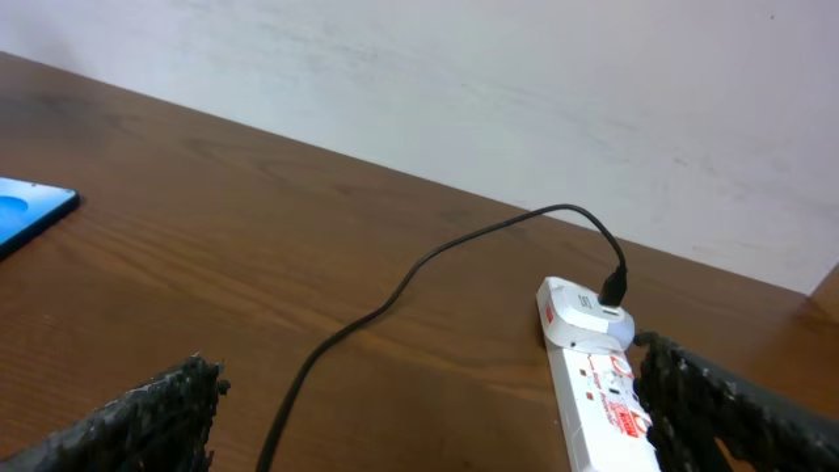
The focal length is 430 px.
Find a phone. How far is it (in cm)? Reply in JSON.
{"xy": [36, 203], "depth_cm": 34.8}
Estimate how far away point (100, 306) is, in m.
0.294
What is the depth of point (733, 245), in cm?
60.8
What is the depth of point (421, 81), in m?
0.558
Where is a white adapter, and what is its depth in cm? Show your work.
Position in the image: (590, 329)
Edge pixels: (555, 383), (630, 369)
Size in pixels = sqrt((630 - 555)^2 + (383 - 369)^2) = 76 px
Real size ≈ 6.3 cm
Depth = focal length * real size / size in pixels = 430 * 6.3 / 76 = 35.6 cm
